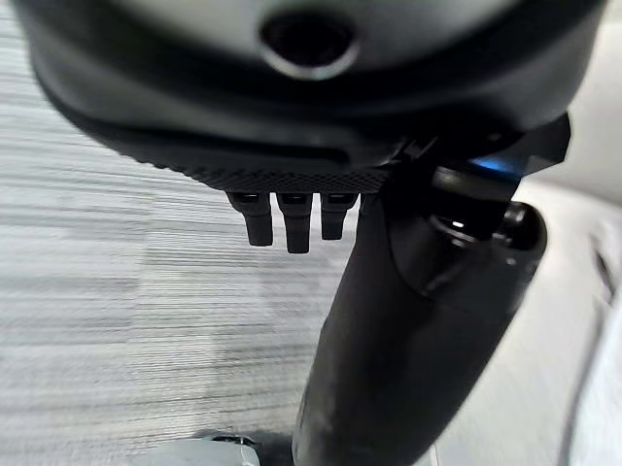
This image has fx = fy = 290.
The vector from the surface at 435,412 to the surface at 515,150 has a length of 6.8 cm.
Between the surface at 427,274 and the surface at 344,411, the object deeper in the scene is the surface at 344,411.
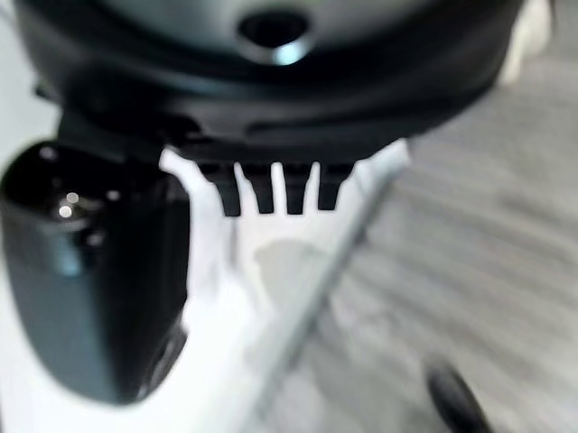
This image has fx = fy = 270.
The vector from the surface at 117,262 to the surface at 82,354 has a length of 2.9 cm.
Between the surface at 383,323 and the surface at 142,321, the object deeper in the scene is the surface at 383,323.
